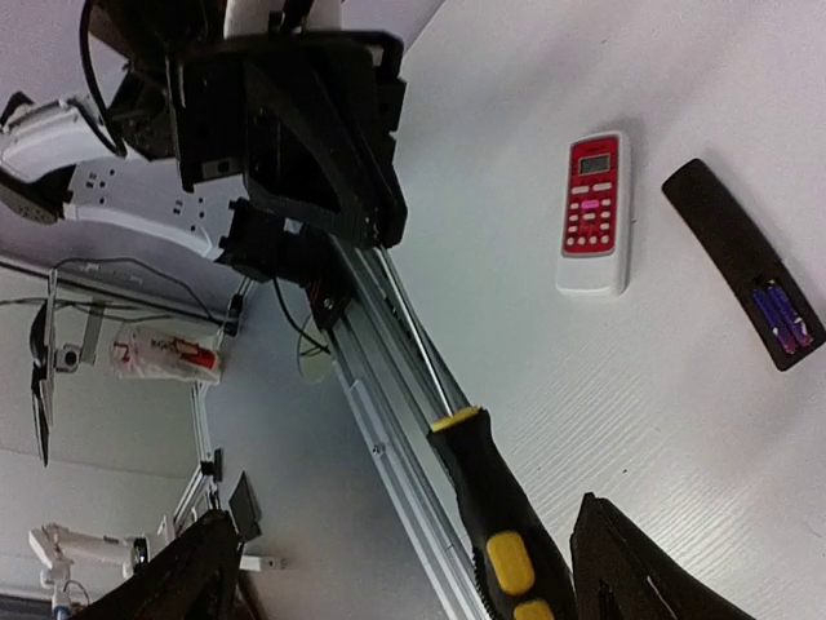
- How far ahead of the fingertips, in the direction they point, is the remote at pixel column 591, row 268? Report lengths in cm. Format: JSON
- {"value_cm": 21.6}
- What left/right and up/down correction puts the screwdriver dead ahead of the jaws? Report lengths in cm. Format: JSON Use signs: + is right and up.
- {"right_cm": 3.2, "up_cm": -2.0}
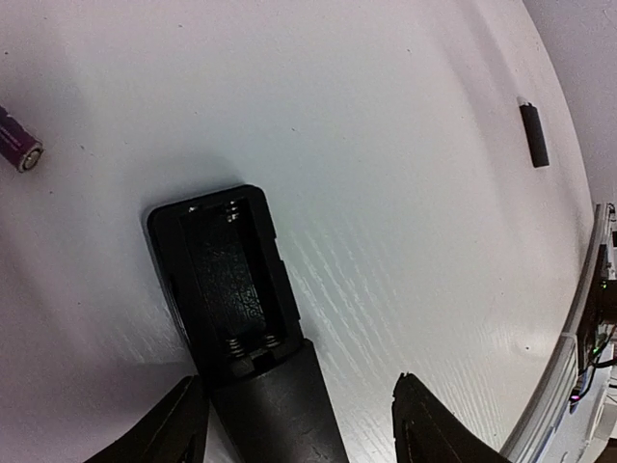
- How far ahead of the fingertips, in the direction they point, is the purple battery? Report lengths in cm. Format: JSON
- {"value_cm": 0.8}
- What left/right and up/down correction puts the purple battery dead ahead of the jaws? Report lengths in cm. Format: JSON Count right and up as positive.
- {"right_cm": -7.8, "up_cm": 7.8}
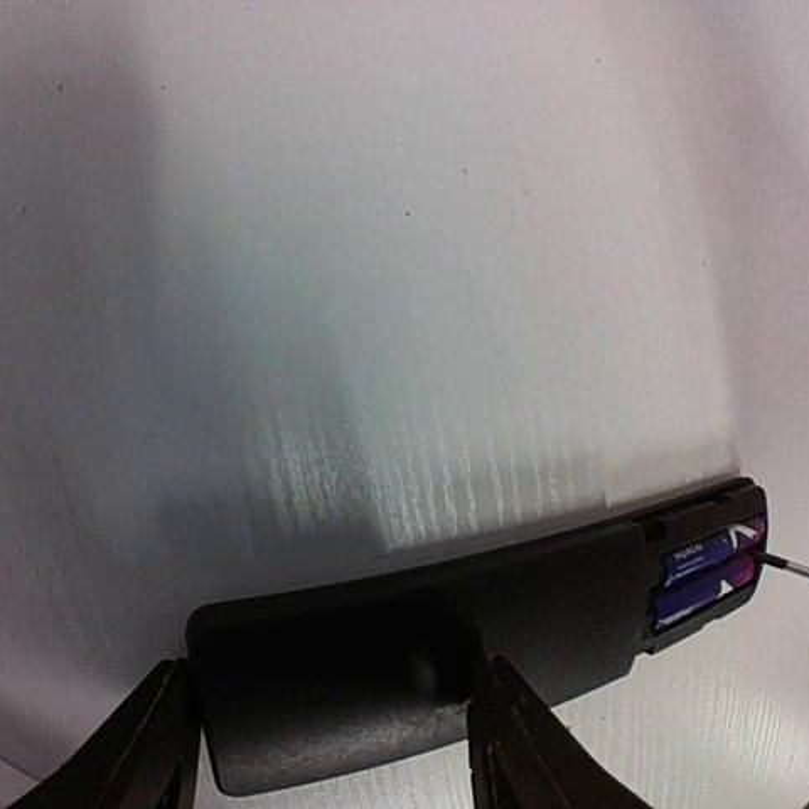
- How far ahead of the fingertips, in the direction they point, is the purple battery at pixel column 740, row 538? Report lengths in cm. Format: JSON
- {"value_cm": 3.3}
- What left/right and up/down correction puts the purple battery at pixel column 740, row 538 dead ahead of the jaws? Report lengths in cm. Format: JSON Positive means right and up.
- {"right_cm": 10.7, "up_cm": 0.1}
